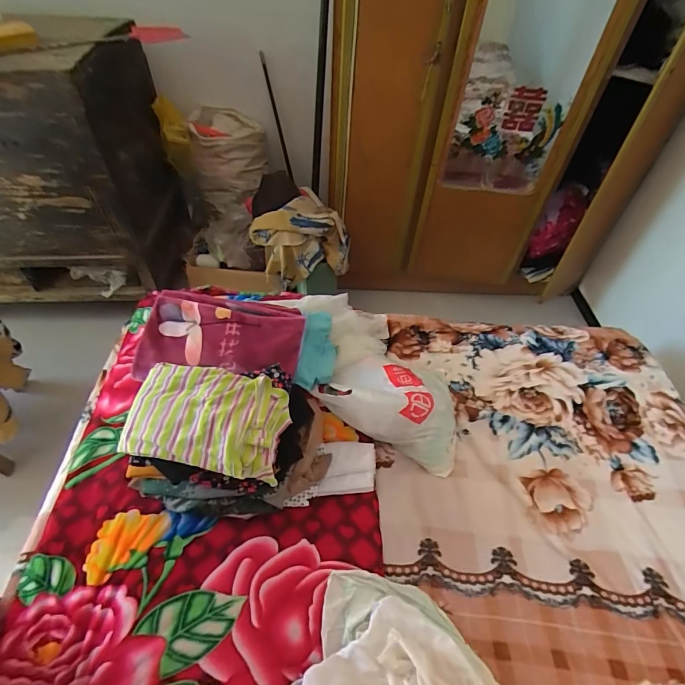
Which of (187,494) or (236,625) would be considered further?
(187,494)

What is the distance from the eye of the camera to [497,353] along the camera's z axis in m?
1.097

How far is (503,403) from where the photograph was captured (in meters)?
1.009

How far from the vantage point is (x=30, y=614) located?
0.680 m

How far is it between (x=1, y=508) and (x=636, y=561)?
1759 millimetres

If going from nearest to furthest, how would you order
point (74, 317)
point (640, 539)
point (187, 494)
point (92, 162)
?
point (187, 494)
point (640, 539)
point (92, 162)
point (74, 317)

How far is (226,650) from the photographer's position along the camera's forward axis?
638 millimetres

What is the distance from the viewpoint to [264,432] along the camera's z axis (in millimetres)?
674

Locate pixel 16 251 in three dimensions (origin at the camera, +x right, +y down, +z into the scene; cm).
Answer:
(-122.7, -34.4, 153.0)

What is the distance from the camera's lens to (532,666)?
27.23 inches

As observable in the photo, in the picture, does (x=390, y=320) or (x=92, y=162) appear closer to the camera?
(x=390, y=320)

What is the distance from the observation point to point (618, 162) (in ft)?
4.180

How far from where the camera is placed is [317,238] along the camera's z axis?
151.5 cm

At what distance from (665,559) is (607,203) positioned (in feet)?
3.790

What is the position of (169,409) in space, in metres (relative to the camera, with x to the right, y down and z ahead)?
(-0.295, 0.114, 0.693)

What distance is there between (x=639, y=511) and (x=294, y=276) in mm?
1259

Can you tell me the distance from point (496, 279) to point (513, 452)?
1.083m

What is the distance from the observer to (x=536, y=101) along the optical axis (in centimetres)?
121.7

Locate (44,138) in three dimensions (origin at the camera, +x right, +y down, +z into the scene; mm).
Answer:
(-916, -628, 1249)

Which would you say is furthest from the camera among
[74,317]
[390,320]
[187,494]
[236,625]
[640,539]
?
[74,317]

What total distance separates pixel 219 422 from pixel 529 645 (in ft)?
2.174

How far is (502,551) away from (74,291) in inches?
70.36

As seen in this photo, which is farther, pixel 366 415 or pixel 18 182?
pixel 18 182
